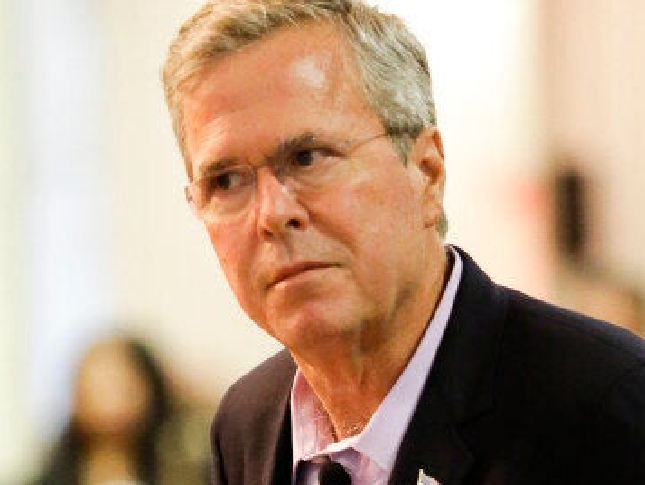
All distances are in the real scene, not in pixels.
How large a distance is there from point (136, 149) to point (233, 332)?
3.01 feet

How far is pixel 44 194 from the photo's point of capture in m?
15.1

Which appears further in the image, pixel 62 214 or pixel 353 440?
pixel 62 214

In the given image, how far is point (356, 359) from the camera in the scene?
11.3ft

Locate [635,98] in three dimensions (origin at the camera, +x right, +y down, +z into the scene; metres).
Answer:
(1.46, -0.67, 16.17)

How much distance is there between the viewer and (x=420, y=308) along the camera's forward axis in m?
3.50

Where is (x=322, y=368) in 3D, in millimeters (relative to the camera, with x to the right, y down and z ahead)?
(0, 127, 3496)

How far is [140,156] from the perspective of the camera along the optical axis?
1518 cm

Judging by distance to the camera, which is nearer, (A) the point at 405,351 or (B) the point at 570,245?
(A) the point at 405,351

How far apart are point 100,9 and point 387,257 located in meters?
11.8

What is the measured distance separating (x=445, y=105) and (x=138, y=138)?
6.67 feet

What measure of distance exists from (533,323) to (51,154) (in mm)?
11801

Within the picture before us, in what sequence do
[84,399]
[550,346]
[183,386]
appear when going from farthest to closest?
[183,386] → [84,399] → [550,346]

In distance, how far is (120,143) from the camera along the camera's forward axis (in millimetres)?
15172

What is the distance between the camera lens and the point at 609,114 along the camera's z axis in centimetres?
1645

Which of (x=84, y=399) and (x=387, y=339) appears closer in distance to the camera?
(x=387, y=339)

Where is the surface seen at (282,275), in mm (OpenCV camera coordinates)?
(-38, 32, 3332)

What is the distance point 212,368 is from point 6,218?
3.84 feet

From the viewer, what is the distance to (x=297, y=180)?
3328mm

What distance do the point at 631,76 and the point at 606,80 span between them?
28 cm

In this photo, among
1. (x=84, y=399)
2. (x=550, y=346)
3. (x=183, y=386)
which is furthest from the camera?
(x=183, y=386)

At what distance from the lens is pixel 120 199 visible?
15.3 meters

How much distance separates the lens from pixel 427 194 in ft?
11.6
